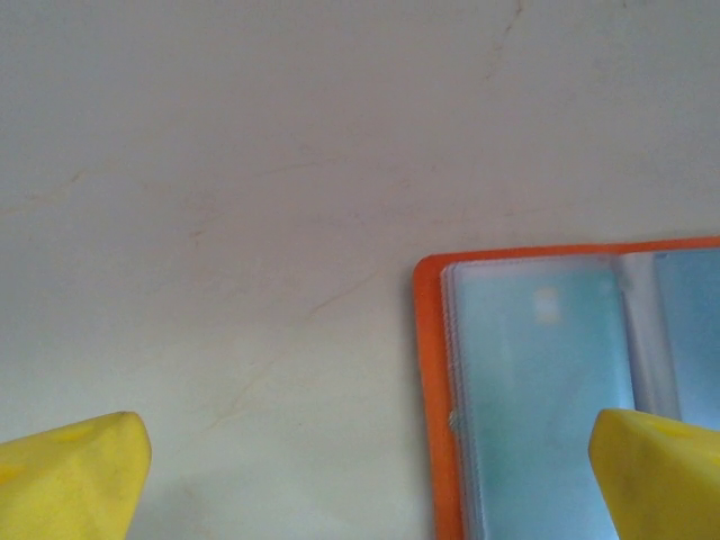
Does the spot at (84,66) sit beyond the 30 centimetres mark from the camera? no
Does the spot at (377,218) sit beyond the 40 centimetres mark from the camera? no
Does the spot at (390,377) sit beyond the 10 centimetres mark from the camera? yes
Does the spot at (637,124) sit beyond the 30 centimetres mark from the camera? no
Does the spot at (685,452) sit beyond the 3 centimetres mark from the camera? yes
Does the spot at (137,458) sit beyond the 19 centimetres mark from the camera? no
